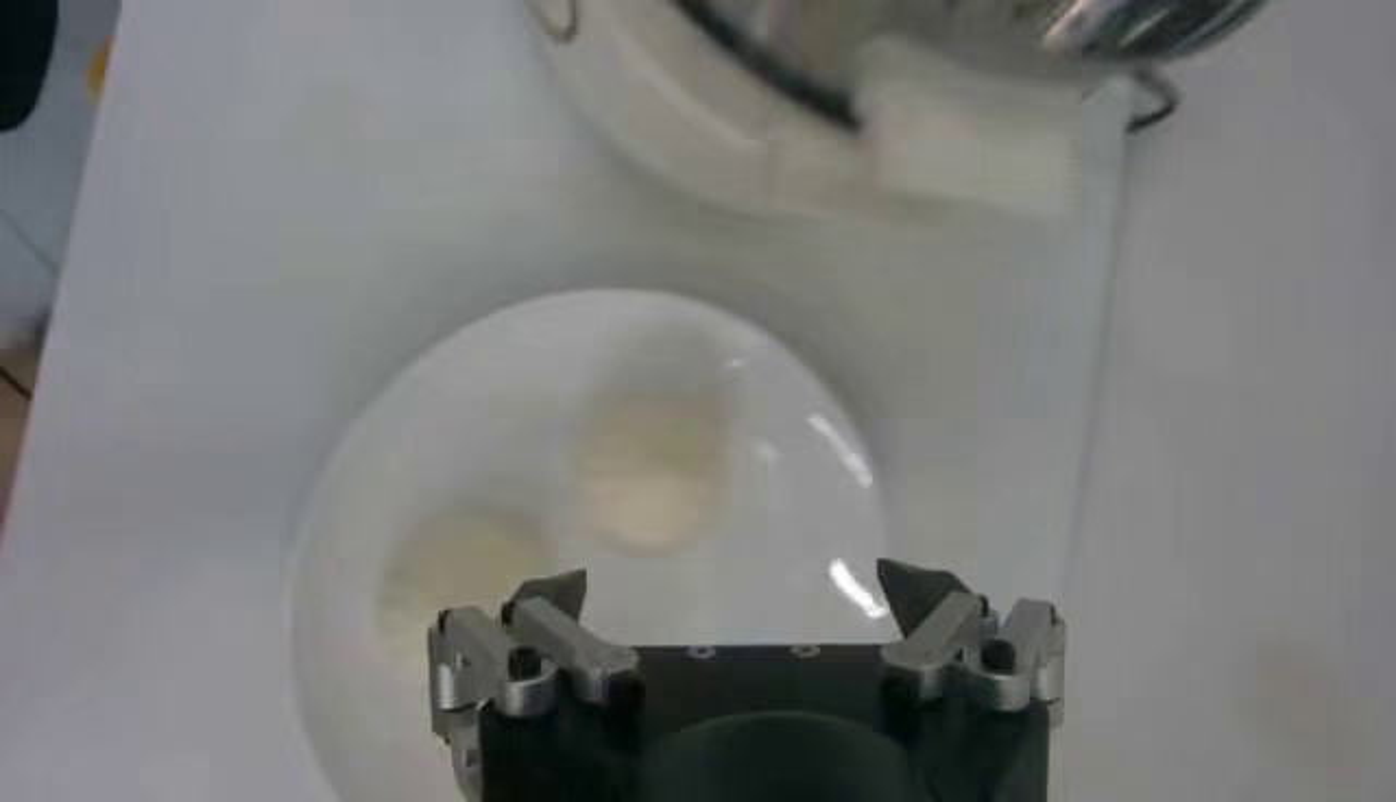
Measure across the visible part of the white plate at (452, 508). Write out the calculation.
Physical size ≈ 30.7 cm
Edge pixels: (291, 625), (845, 418)
Size in the image = √((845 - 291)² + (625 - 418)²) = 591 px
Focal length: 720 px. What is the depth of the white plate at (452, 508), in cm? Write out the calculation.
Distance = focal length · physical size / size in the image = 720 · 30.7 / 591 = 37.4 cm
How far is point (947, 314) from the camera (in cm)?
48.5
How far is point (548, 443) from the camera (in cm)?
37.9
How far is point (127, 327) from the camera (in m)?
0.32
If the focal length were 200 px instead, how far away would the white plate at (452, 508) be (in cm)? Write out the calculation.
Distance = focal length · physical size / size in the image = 200 · 30.7 / 591 = 10.4 cm
